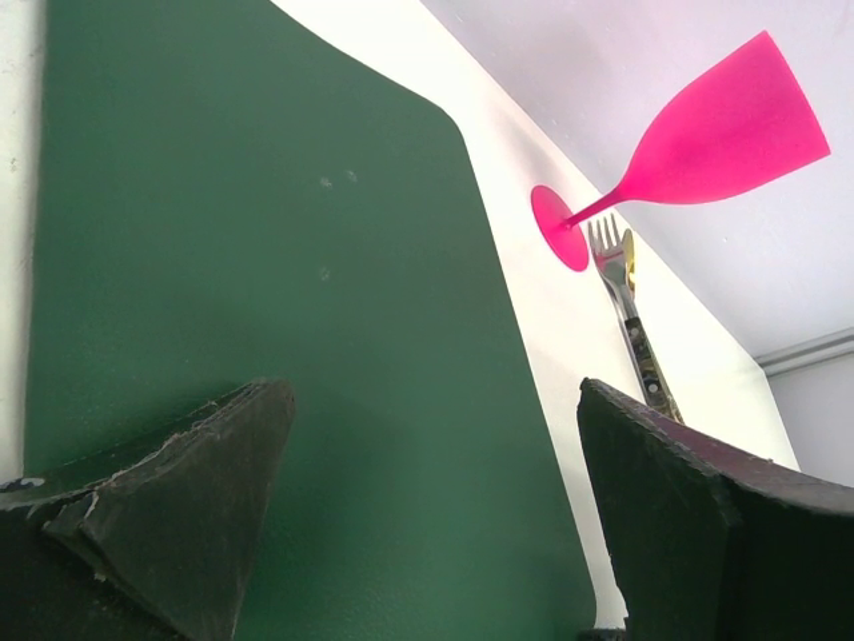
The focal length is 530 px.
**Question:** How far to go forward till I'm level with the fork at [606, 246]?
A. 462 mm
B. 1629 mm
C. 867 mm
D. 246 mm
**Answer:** D.

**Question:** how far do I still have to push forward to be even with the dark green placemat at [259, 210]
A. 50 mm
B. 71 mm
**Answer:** B.

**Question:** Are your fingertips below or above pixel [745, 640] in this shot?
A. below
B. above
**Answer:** B.

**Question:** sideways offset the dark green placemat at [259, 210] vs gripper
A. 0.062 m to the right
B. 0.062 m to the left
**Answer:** B.

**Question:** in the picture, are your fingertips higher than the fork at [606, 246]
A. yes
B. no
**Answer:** B.

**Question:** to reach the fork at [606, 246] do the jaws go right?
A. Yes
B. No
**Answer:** A.

